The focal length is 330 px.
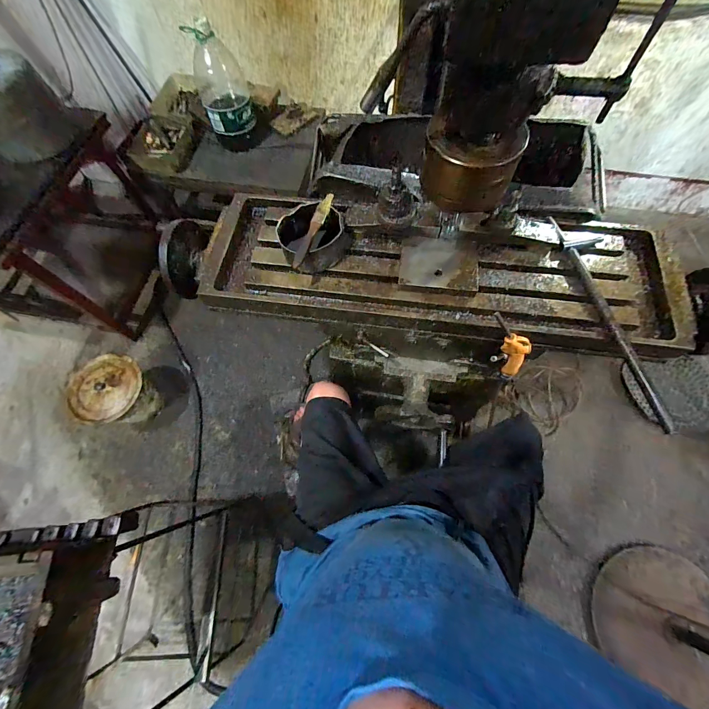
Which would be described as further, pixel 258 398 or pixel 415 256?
pixel 258 398

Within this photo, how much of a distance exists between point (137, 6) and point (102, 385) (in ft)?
5.07

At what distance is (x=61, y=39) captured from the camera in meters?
1.35

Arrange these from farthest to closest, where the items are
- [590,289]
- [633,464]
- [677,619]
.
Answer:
[633,464] → [677,619] → [590,289]

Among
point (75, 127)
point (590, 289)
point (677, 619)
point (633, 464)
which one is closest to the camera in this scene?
point (590, 289)

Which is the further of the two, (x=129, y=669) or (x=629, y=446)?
(x=629, y=446)

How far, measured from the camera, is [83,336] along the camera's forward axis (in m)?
1.49

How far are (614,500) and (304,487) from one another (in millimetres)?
1281

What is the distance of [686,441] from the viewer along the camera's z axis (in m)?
1.29

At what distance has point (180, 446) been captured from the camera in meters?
1.33

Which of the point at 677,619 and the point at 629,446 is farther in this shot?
the point at 629,446

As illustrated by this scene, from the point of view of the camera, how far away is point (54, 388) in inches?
57.63

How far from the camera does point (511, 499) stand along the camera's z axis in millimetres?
574

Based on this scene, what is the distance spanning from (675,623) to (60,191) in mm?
2496

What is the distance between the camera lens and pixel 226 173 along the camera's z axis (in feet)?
4.65

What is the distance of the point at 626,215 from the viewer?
1791 millimetres

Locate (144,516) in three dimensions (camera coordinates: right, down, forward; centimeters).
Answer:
(-71.7, 55.4, 112.6)

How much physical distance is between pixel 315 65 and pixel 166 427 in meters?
1.64

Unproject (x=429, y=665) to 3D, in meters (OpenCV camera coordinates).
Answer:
(0.048, 0.201, 0.212)

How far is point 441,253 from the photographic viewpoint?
0.56 meters

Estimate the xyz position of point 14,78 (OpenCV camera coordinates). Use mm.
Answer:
(-960, -778, 927)

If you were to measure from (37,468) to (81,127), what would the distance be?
129.8 cm

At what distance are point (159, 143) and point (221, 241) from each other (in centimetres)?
107.4
